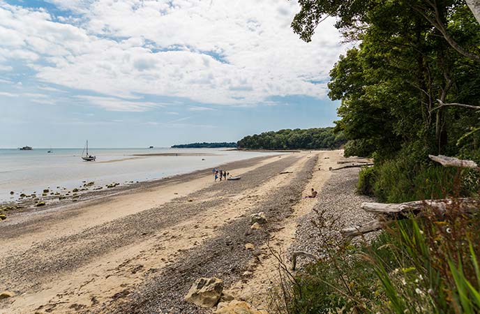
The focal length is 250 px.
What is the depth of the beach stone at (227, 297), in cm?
541.4
